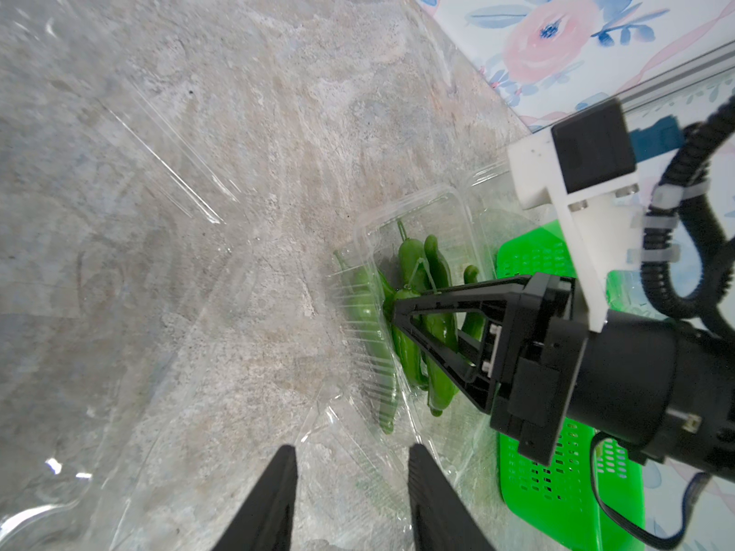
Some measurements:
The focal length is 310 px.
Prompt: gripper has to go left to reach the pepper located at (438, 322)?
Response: no

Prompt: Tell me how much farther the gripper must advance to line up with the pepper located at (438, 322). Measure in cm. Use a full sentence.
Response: For the fingertips to be even with the pepper located at (438, 322), the arm must advance 11.2 centimeters.

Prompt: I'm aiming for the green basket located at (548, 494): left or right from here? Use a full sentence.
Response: With respect to the fingers, the green basket located at (548, 494) is located on the right.

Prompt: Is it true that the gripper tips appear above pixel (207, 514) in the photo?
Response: Yes.

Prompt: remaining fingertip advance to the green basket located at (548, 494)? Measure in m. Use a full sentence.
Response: The axial distance from the jaws to the green basket located at (548, 494) is 0.115 meters.

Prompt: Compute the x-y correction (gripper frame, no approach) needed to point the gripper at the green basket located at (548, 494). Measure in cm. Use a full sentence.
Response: Move the gripper 18.8 centimeters to the right and 21.8 centimeters down.

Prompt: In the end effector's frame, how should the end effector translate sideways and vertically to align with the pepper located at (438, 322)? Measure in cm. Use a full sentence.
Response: The gripper should go 5.7 centimeters to the right and 3.0 centimeters down.

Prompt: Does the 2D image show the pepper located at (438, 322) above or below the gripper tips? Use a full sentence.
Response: In the 2D image, the pepper located at (438, 322) is above the gripper tips.

